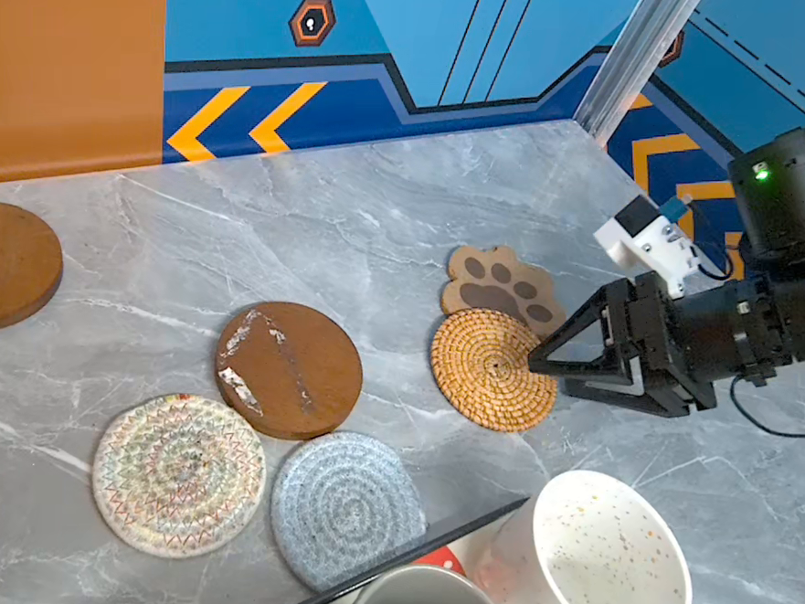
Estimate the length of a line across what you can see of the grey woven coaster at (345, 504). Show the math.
True size ≈ 10.1 cm
Edges: (276, 537), (406, 470)
Apparent size = sqrt((406 - 276)^2 + (537 - 470)^2) = 146 px
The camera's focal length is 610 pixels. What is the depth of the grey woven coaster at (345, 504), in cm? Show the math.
Depth = focal length * true size / apparent size = 610 * 10.1 / 146 = 42.2 cm
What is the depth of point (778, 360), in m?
0.379
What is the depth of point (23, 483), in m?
0.367
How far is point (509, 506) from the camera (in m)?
0.421
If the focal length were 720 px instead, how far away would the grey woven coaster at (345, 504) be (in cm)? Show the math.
Depth = focal length * true size / apparent size = 720 * 10.1 / 146 = 49.8 cm
